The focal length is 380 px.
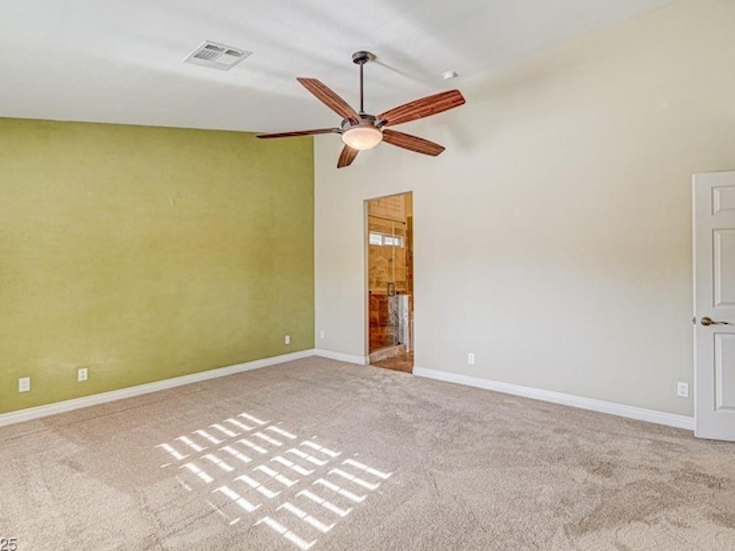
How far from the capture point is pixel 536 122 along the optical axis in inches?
154

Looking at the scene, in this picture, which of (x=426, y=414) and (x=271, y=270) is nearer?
(x=426, y=414)

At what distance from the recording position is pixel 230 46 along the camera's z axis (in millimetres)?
2830

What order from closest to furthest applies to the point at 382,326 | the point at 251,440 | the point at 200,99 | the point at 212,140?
the point at 251,440 → the point at 200,99 → the point at 212,140 → the point at 382,326

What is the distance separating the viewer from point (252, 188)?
5336 mm

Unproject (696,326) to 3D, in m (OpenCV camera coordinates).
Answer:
(2.58, 0.40, 3.02)

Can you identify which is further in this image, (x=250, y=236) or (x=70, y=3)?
(x=250, y=236)

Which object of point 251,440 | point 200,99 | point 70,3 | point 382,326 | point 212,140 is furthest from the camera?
point 382,326

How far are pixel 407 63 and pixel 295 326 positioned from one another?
3878 millimetres

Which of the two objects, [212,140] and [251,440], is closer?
[251,440]

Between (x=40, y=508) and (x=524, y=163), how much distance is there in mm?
4685

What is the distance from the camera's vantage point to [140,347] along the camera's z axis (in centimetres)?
432

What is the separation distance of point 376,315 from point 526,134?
3708 millimetres

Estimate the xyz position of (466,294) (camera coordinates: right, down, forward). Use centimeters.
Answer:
(115, 22, 448)

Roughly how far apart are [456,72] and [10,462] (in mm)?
5013

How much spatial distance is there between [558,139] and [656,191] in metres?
0.99

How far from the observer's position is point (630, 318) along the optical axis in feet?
11.2

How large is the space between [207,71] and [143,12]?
0.80 meters

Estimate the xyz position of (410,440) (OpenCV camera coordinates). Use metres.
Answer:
(0.33, 1.30, 3.03)

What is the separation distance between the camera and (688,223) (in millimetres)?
3167

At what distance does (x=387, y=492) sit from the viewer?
90.9 inches

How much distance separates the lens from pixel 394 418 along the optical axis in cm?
351

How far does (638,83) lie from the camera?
3.36m
